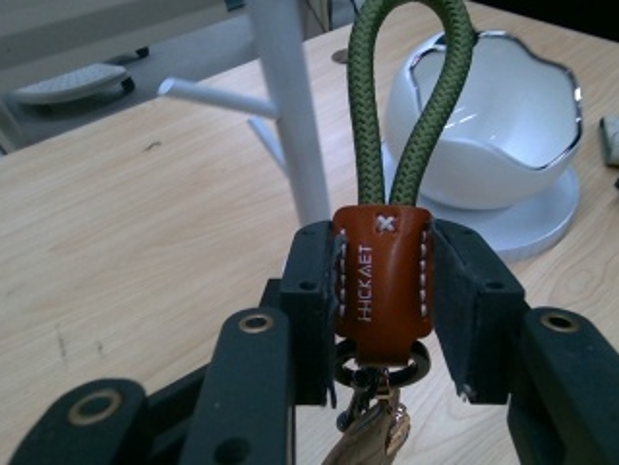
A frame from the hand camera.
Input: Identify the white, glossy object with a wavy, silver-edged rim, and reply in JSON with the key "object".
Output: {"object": "bowl"}
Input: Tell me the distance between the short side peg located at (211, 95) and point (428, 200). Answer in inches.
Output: 7.8 inches
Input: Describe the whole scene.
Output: A dark gripper holds a keychain with a green braided cord loop and a brown leather piece, with metal rings hanging below it. Behind it, a white stand with side pegs and a white bowl with a wavy, shiny rim are on a light wooden table. A grey floor is visible beyond the table at the upper left.
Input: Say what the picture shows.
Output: The picture shows a gripper holding a green and brown keychain above a light wooden table with a white stand and a white bowl on it.
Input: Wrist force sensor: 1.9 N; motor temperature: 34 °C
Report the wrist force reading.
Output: The wrist force reading is 1.9 N.
